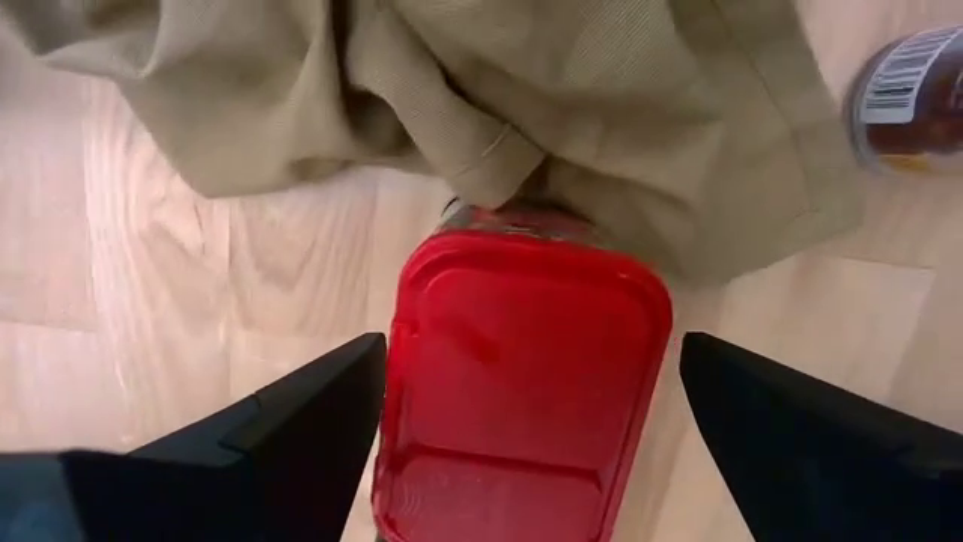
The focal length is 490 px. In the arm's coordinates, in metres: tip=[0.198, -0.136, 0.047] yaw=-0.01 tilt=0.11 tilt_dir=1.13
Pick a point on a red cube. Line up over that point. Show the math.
Red cube: at (521, 383)
Where the gripper would land: (530, 360)
Offset right in the image ≈ -0.006 m
Offset up in the image ≈ 0.008 m (as if seen from straight overhead; perspective puts the point's pixel below the landing spot)
Image right, in the arm's axes = (cos(yaw), sin(yaw)) = (cos(-0.01), sin(-0.01)) = (1.000, -0.010)
Image up, in the arm's axes = (-sin(yaw), cos(yaw)) = (0.010, 1.000)
Move = offset right × image right + offset up × image up = -0.006 × (1.000, -0.010) + 0.008 × (0.010, 1.000) = (-0.006, 0.008) m
Target = tip + move = (0.198, -0.136) + (-0.006, 0.008) = (0.192, -0.128) m
Length of the move = √((-0.006)² + 0.008²) = 0.010 m
Lined up before the move (within 0.02 m)? 0.010 < 0.02, so yes
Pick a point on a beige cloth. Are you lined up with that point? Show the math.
Beige cloth: at (453, 91)
Where the gripper would land: (530, 360)
Offset right in the image ≈ -0.017 m
Offset up in the image ≈ 0.058 m
Image right, in the arm's axes = (cos(yaw), sin(yaw)) = (cos(-0.01), sin(-0.01)) = (1.000, -0.010)
Image up, in the arm's axes = (-sin(yaw), cos(yaw)) = (0.010, 1.000)
Move = offset right × image right + offset up × image up = -0.017 × (1.000, -0.010) + 0.058 × (0.010, 1.000) = (-0.016, 0.058) m
Target = tip + move = (0.198, -0.136) + (-0.016, 0.058) = (0.182, -0.078) m
Length of the move = √((-0.016)² + 0.058²) = 0.060 m
Lined up (within 0.02 m)? 0.060 ≥ 0.02, so no
